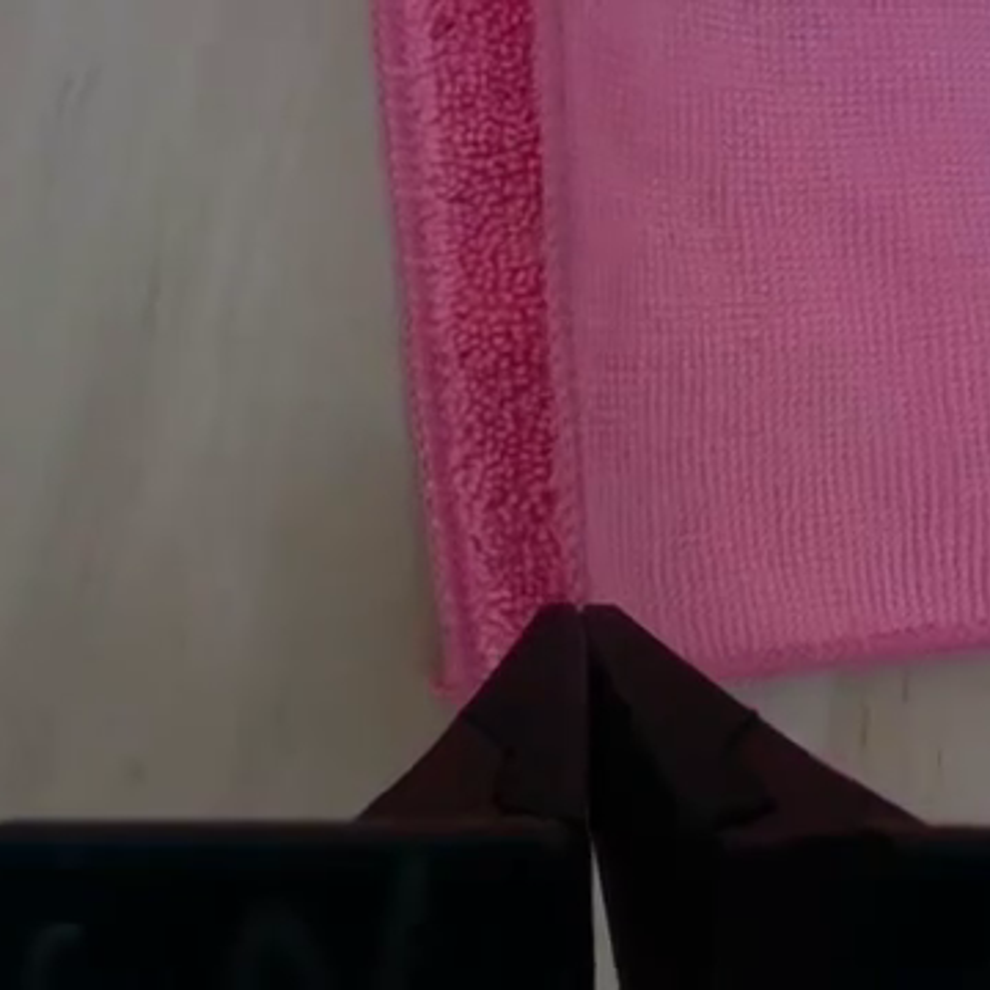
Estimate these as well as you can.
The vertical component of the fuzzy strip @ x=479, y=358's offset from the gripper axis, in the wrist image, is 1.3 inches up.
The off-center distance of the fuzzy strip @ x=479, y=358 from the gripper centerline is 0.6 inches left.
